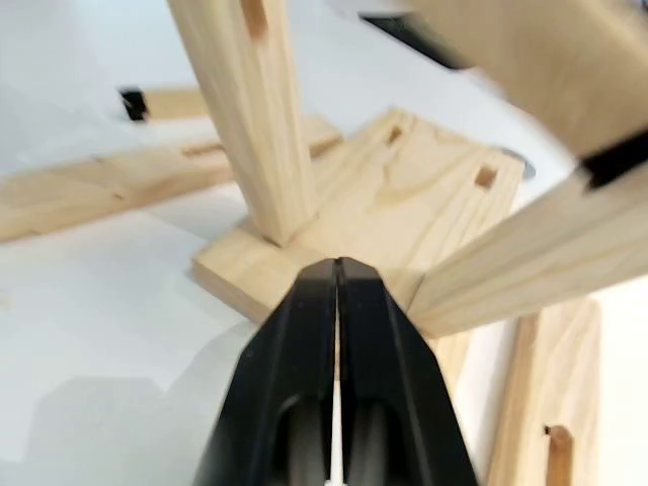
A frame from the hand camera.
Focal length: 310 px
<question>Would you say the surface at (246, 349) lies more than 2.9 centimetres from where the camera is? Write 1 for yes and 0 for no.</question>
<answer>1</answer>
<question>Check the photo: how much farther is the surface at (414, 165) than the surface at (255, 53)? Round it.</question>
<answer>14 centimetres</answer>
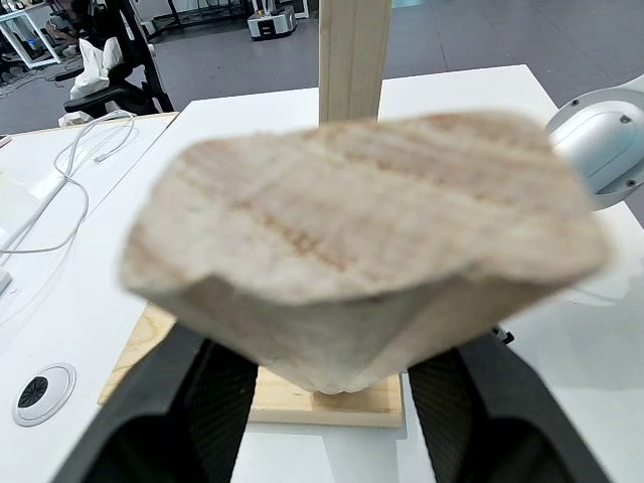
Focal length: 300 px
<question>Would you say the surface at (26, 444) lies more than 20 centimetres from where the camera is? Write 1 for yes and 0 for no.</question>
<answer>1</answer>
